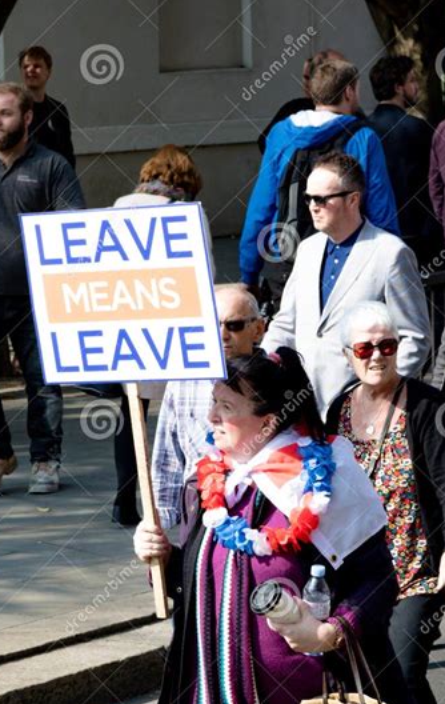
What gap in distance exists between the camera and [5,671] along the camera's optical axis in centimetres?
1091

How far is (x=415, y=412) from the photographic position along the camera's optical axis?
29.3 ft

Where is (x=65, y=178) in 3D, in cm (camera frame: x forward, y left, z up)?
(1515, 78, 87)

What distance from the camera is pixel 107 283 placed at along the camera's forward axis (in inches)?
277

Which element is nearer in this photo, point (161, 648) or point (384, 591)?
point (384, 591)

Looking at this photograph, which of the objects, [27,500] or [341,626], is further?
[27,500]

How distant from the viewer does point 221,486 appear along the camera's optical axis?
7.14 metres

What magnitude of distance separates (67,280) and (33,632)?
4.59m

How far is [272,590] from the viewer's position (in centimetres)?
667

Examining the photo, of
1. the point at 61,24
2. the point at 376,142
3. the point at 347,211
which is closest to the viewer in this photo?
the point at 347,211

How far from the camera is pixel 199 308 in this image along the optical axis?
274 inches

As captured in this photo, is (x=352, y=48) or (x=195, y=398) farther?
(x=352, y=48)

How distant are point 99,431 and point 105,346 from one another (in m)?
11.1

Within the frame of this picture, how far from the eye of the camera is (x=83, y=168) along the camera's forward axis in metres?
31.5

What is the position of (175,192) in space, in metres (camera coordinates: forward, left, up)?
(13.87, 0.22, 0.73)

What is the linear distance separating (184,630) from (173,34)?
1044 inches

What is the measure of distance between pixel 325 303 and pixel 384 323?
2207mm

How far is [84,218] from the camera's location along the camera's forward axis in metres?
7.04

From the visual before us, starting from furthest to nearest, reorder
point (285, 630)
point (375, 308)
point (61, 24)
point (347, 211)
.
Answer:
point (61, 24) > point (347, 211) > point (375, 308) > point (285, 630)

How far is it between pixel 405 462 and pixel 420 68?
16686 mm

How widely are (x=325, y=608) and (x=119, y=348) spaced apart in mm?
796

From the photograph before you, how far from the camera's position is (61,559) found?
13.2m

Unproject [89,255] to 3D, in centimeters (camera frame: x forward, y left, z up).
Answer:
(706, 31, 23)
